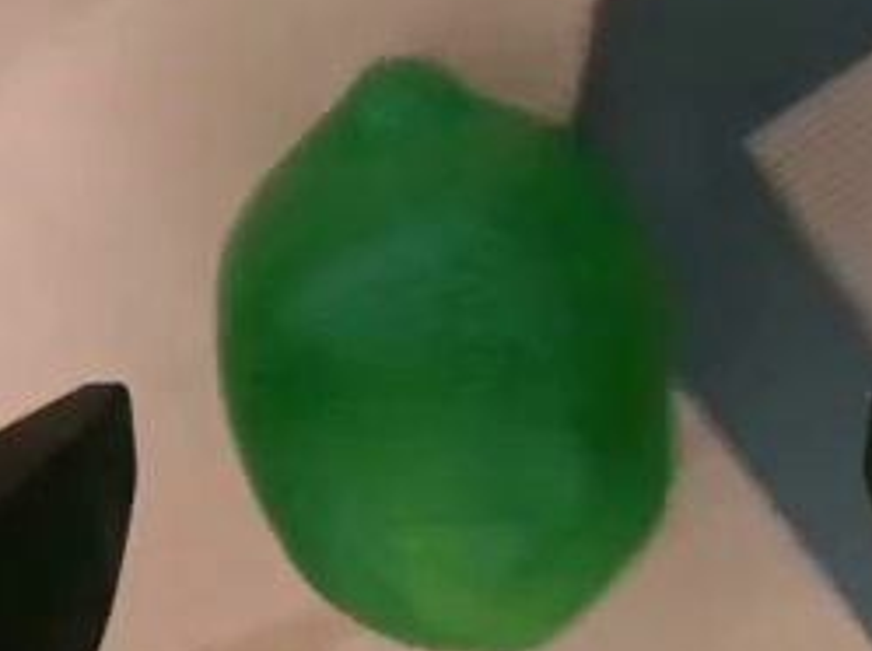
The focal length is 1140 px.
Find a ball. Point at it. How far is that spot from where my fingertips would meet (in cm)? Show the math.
Where the fingertips would meet: pixel (499, 447), depth ≈ 11.0 cm
Ball: pixel (450, 351), depth ≈ 11.2 cm
Ahead = object depth - fingertip depth = 11.2 - 11.0 = 0.2 cm
Right of the fingertips ≈ -0.5 cm
Down from the fingertips ≈ -0.9 cm
Total distance = sqrt(ahead^2 + right^2 + down^2) = sqrt(0.2^2 + (-0.5)^2 + (-0.9)^2) = 1.0 cm
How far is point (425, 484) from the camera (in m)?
0.113
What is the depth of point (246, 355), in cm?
12.2
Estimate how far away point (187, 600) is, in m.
0.171
